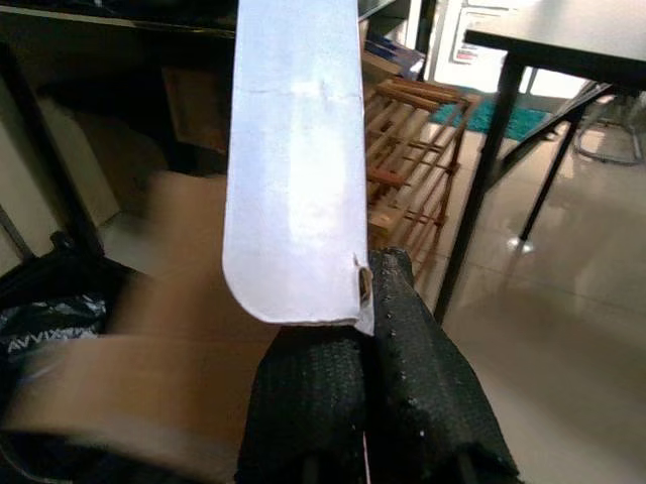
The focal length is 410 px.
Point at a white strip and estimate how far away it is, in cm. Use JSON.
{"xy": [298, 151], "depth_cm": 7.4}
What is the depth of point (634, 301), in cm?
95.8
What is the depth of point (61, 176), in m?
0.942
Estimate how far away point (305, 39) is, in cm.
8.4
